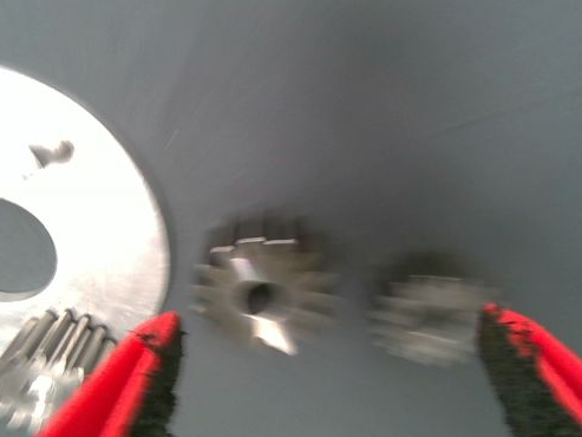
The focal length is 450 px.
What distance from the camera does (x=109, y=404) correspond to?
6.9 cm

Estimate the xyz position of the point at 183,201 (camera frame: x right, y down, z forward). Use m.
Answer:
(-0.044, -0.007, 0.184)

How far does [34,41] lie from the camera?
0.512 ft

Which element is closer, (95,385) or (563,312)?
(95,385)

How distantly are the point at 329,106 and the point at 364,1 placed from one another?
0.127 ft

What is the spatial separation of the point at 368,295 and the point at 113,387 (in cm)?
15.3

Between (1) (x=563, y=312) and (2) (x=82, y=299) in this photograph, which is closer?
(2) (x=82, y=299)

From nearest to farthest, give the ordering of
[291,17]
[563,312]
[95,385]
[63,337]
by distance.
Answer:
1. [95,385]
2. [291,17]
3. [63,337]
4. [563,312]

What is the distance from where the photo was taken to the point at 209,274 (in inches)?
6.79

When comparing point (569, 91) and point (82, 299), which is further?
point (82, 299)

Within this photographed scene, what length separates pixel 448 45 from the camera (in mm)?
164

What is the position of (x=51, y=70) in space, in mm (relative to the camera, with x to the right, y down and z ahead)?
(-86, -53, 160)

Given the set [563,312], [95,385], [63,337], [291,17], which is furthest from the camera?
[563,312]

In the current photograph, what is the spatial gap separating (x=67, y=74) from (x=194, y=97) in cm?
4.6

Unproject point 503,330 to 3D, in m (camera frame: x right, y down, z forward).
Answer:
(0.039, 0.021, 0.084)

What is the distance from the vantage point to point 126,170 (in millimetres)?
172

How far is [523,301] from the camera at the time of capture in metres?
0.21

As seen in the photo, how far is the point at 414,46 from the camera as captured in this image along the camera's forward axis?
0.16 m

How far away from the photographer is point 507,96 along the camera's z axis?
6.80 inches

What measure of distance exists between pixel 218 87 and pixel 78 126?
2.12 inches

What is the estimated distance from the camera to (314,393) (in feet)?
0.78

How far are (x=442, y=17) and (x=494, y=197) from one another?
0.08 m

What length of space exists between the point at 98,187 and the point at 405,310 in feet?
0.43
